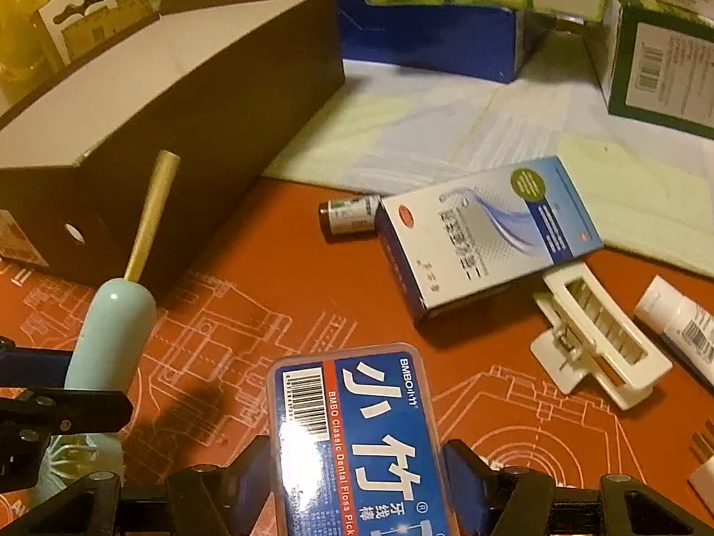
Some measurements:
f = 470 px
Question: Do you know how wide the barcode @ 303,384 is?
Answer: 1.2 centimetres

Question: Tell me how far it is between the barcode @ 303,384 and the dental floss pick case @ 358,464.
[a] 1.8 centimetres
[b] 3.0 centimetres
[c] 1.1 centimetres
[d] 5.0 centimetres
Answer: b

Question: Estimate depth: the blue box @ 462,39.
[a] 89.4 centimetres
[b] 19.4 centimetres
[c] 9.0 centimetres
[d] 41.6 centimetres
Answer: d

